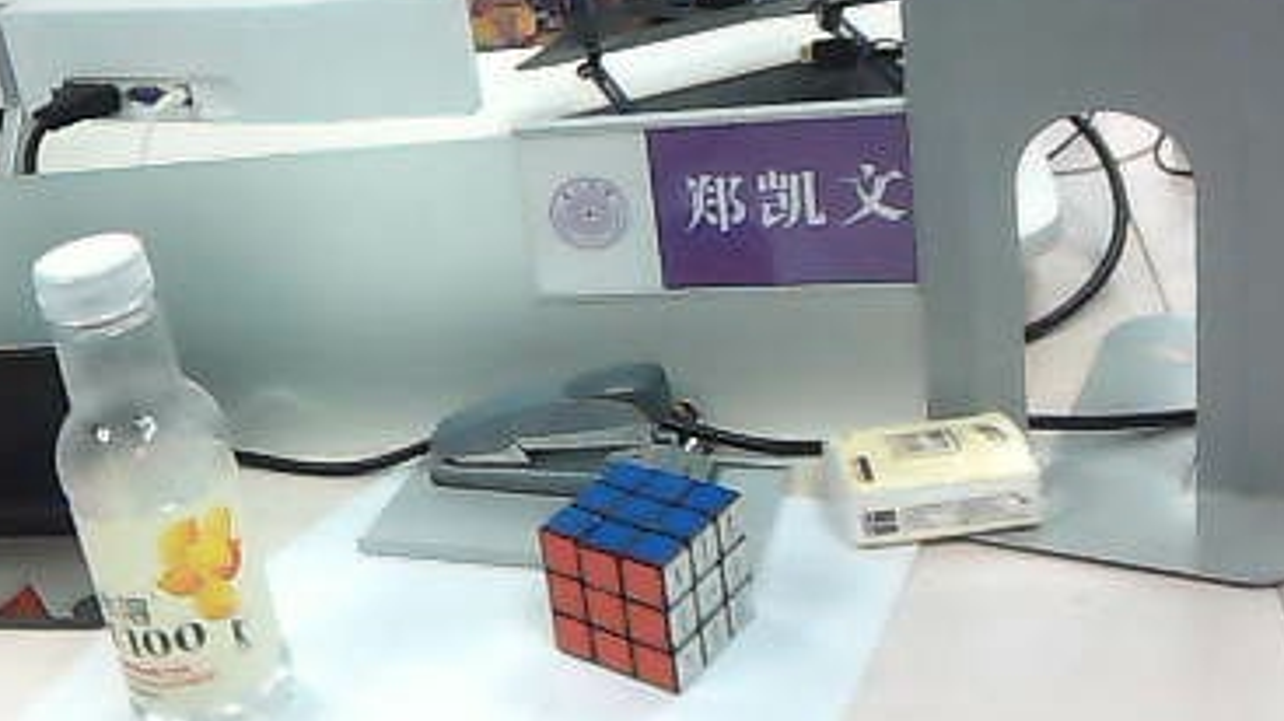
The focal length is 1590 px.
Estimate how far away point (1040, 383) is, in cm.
76.9
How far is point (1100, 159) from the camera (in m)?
0.958
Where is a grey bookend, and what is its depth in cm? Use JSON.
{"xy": [1128, 267], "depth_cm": 86.5}
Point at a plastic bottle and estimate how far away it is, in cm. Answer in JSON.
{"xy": [159, 547], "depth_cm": 58.1}
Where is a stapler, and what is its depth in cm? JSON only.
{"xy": [551, 432], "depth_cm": 73.6}
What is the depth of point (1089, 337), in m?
0.801
